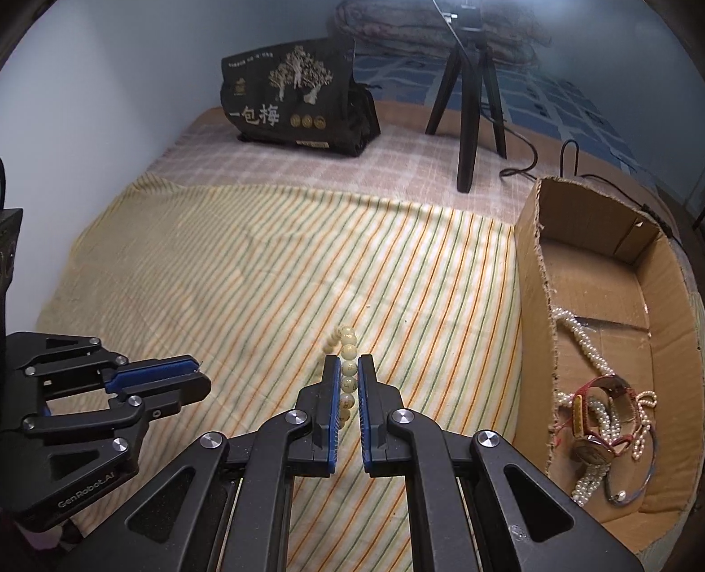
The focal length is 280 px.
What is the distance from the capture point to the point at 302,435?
0.242ft

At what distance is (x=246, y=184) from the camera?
29.8cm

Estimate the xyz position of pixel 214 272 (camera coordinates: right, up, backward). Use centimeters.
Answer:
(-12.6, 1.3, -22.9)

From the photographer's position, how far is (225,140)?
1.269 feet

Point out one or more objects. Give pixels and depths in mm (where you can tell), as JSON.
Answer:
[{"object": "red-strapped watch", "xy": [592, 442]}, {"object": "cream bead bracelet", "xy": [348, 384]}, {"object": "thin bangle", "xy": [641, 483]}, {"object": "cardboard box", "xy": [529, 272], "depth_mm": 150}, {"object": "black tripod", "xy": [466, 119], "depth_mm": 224}]

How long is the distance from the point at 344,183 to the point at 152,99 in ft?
1.522

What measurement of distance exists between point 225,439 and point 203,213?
0.281 m

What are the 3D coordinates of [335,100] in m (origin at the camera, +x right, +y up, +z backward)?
(-0.017, 0.202, -0.251)

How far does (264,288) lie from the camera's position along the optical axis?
0.213m

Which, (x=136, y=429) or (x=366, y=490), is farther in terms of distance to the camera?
(x=366, y=490)

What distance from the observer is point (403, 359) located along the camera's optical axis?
0.560 feet

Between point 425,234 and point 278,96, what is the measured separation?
0.847 ft

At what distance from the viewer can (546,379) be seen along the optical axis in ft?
0.334

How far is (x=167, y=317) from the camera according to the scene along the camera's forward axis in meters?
0.208

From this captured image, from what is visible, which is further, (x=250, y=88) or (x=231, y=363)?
(x=250, y=88)

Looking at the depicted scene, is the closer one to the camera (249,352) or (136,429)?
(136,429)

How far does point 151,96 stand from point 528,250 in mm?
638

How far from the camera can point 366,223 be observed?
9.30 inches
